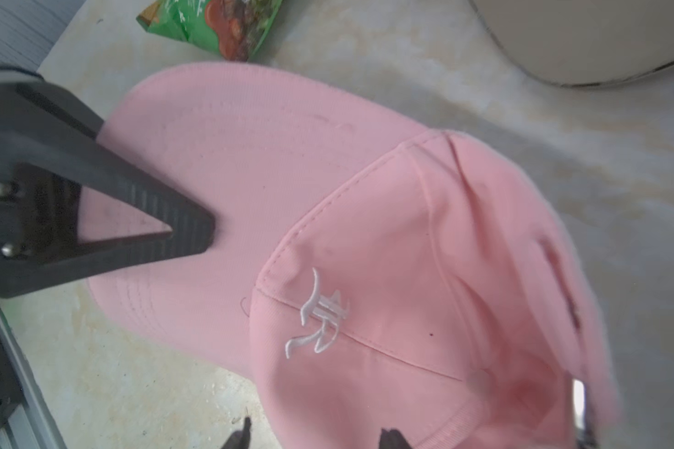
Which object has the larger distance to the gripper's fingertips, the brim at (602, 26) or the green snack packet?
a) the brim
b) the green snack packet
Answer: b) the green snack packet
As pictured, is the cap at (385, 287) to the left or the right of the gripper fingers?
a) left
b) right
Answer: b) right
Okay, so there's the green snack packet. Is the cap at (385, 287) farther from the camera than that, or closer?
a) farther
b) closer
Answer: b) closer
